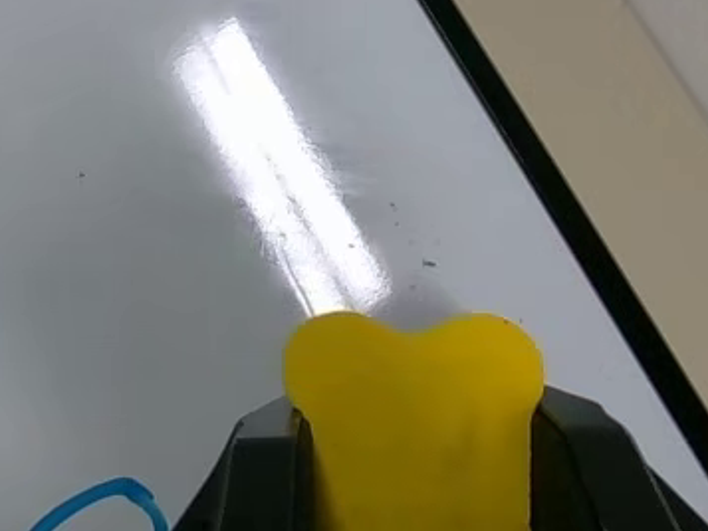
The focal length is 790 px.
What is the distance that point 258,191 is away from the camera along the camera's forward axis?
12.5 centimetres

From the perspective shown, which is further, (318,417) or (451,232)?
(451,232)

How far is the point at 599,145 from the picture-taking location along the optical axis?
0.425 feet

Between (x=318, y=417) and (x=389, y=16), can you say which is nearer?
(x=318, y=417)

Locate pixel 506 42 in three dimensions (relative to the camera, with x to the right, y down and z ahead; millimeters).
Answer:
(25, -36, 134)

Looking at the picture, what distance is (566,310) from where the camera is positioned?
120mm

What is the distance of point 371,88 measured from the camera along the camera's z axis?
0.424 ft

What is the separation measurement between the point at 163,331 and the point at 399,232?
0.129 ft

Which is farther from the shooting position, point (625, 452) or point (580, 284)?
point (580, 284)

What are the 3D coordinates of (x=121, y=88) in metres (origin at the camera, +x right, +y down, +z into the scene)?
(-0.037, -0.028, 0.129)

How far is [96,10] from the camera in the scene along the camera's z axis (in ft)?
0.43

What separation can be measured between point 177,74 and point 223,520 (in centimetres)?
8.3

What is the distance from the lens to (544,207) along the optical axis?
12.5 centimetres

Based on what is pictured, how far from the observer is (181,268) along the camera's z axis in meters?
0.12

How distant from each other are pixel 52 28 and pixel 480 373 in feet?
0.30

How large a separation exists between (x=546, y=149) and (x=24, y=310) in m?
0.09

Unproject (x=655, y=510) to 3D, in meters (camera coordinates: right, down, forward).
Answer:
(0.027, 0.022, 0.069)

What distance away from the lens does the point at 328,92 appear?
0.423 ft

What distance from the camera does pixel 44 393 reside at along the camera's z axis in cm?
11.6

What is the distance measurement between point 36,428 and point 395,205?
6.5cm

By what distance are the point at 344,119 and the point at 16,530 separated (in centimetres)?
8.0
